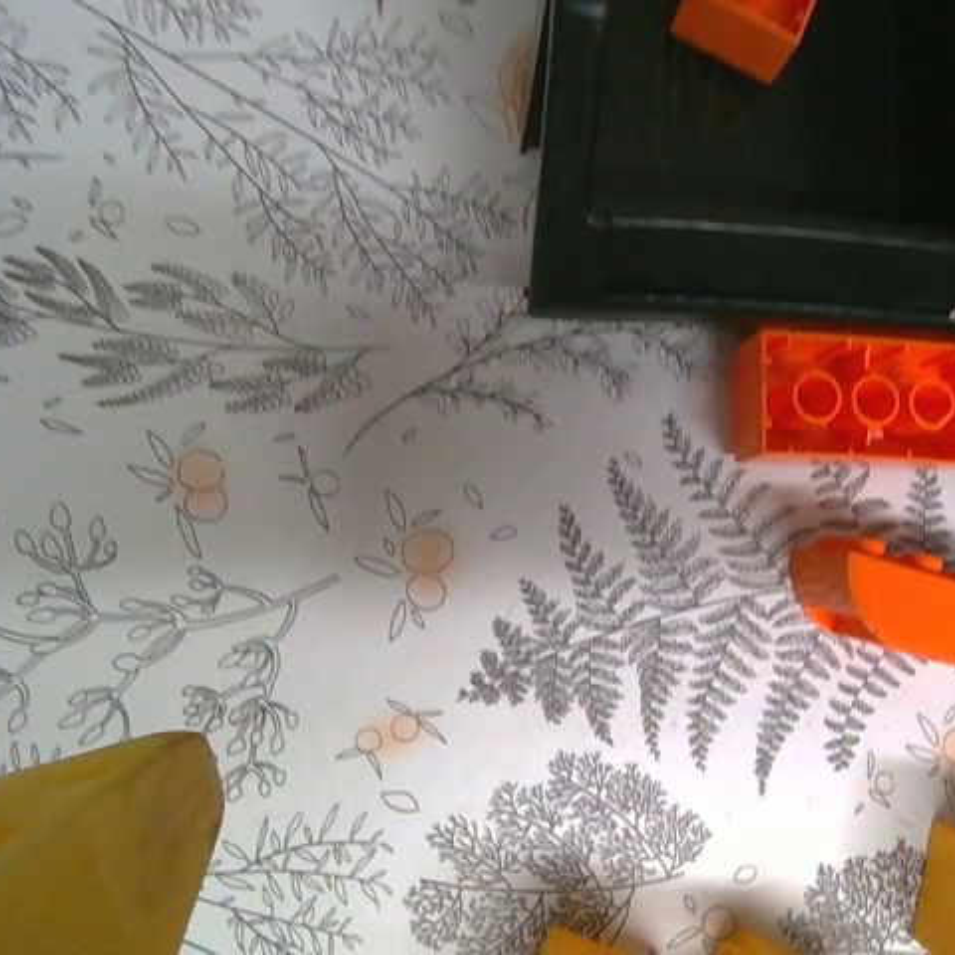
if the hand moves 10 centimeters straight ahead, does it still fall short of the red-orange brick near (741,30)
Yep
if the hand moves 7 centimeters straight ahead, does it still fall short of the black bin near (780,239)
Yep
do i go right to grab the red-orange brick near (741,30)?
Yep
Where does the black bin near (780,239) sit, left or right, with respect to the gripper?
Pretty sure it's right.
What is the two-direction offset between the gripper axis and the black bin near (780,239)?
Shift 4.1 centimeters to the right and 4.5 centimeters up.
